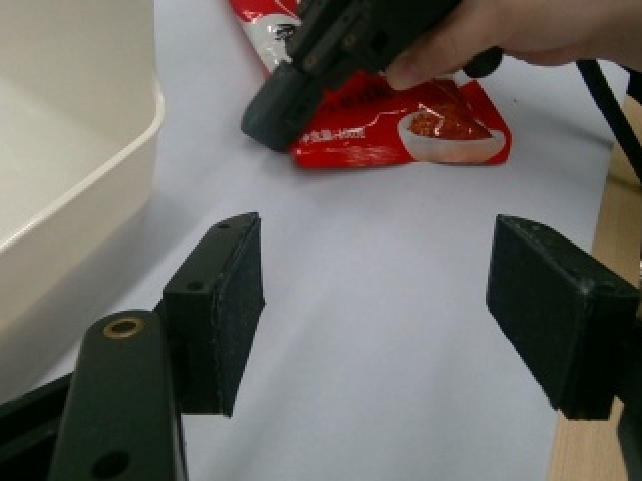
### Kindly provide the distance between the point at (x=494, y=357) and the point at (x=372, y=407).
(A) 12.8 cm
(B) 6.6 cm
(B) 6.6 cm

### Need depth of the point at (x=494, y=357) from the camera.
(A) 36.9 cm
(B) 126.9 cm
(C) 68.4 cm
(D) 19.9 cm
(D) 19.9 cm

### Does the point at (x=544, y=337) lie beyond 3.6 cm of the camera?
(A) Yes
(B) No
(A) Yes

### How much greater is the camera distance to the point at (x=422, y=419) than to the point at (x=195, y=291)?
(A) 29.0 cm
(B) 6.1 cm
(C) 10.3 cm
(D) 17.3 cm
(C) 10.3 cm

